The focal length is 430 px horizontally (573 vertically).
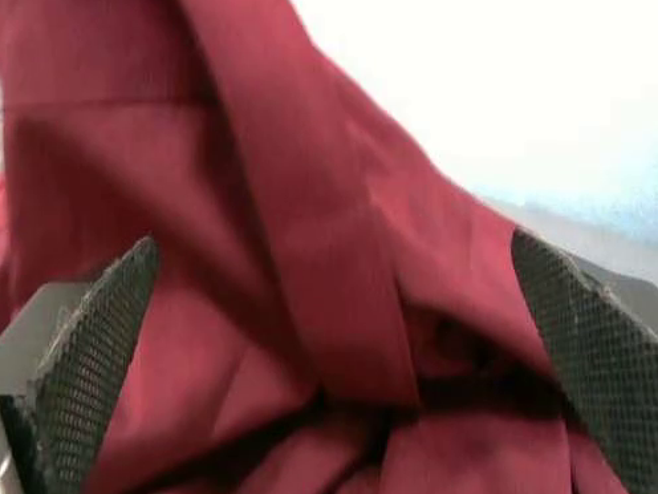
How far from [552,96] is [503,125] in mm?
51

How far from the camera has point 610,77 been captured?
44.7 cm

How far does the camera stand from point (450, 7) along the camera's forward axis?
1.562 feet

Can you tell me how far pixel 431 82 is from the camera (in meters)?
0.506

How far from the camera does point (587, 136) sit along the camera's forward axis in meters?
0.469

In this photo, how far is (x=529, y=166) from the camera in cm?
49.9

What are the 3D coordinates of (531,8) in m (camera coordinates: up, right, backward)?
(0.182, 0.206, -0.451)

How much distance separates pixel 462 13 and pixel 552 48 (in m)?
0.095

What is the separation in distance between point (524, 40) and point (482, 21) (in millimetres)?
46

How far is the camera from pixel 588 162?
1.566 feet

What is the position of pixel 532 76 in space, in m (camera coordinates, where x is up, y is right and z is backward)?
(0.136, 0.216, -0.469)

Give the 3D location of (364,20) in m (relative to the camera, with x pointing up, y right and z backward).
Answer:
(0.201, 0.041, -0.511)

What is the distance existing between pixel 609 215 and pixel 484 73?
7.03 inches

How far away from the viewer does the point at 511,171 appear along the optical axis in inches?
19.99

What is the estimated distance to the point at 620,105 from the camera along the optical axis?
45.1cm

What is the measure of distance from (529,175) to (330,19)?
271mm

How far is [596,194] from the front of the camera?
1.585ft
